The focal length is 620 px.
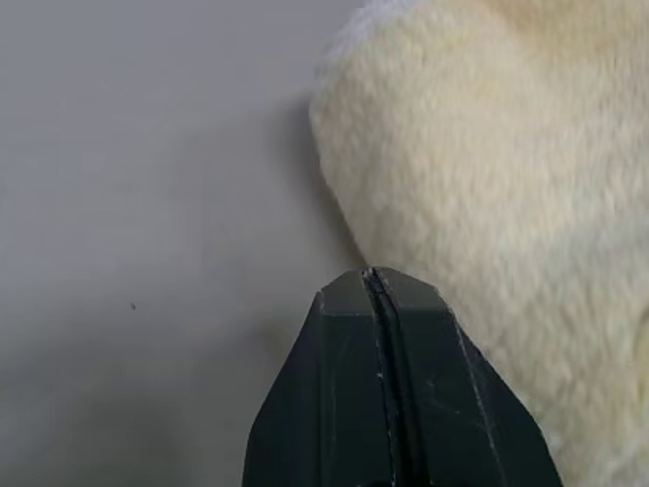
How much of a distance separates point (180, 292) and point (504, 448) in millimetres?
98

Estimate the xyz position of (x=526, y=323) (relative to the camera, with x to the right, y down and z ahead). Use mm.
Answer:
(33, 13, 102)

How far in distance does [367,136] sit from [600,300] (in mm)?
53

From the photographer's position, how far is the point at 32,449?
0.116m

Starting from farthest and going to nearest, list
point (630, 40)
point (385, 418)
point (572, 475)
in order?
point (630, 40) > point (572, 475) > point (385, 418)

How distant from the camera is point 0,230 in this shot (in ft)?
0.519

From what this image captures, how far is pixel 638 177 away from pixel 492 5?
49mm

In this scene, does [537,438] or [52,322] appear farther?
[52,322]

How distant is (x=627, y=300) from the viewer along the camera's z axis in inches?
4.19

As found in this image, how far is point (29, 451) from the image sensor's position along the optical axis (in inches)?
4.57

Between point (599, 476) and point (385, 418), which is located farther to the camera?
point (599, 476)

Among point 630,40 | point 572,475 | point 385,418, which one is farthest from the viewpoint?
point 630,40

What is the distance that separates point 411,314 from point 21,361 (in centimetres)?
9.5

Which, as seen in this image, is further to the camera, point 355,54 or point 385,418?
point 355,54

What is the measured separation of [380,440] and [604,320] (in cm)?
6.0

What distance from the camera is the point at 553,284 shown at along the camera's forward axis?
105 mm

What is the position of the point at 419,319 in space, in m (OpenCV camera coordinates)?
(0.012, 0.009, 0.076)

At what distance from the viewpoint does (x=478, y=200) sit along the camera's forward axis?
0.113 metres

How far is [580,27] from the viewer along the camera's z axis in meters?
0.136

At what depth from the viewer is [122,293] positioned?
0.474 ft

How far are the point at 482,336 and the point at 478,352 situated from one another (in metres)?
0.031

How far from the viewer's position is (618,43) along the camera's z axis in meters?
0.136

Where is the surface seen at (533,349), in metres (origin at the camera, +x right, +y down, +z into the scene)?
(0.034, 0.017, 0.102)
